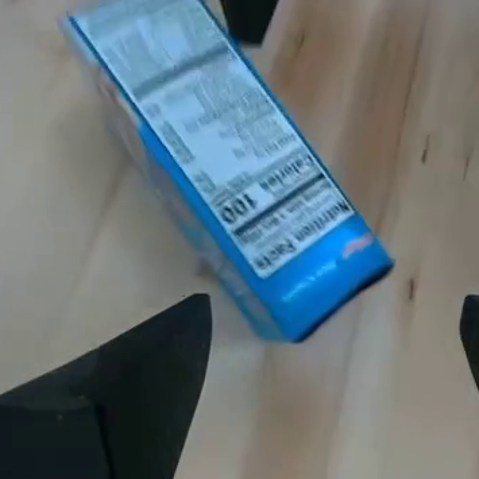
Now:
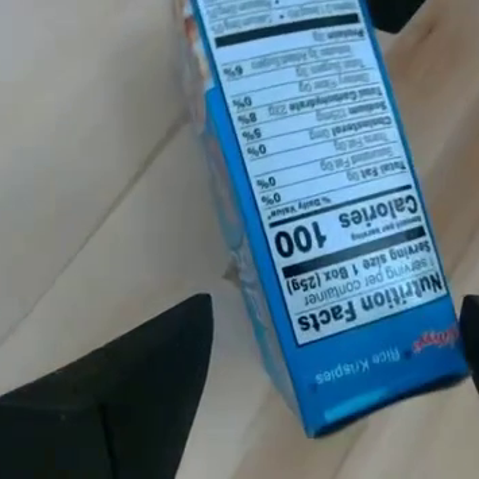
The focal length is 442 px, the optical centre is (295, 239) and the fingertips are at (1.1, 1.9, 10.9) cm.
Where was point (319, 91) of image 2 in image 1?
[217, 105]
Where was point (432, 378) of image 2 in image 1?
[367, 275]
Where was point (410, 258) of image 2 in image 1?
[320, 196]
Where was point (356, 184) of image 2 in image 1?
[265, 159]
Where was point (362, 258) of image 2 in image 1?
[285, 207]
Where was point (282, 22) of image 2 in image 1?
[176, 67]
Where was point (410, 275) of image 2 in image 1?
[324, 208]
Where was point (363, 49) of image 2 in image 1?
[239, 67]
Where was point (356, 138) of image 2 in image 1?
[254, 128]
